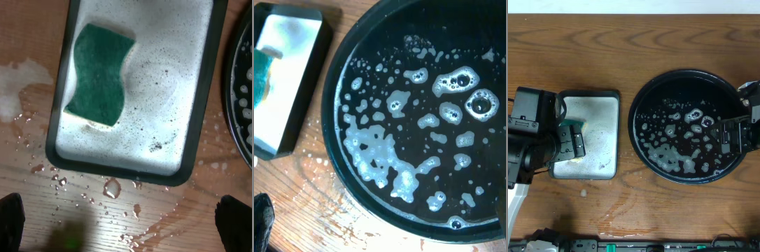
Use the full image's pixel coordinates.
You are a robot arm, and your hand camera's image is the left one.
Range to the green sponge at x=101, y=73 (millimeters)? About 279 mm
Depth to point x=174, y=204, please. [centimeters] About 33.7 cm
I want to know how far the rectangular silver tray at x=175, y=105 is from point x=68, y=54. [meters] About 0.155 m
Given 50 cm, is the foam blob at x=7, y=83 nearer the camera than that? Yep
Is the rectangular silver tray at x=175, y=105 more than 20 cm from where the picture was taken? Yep
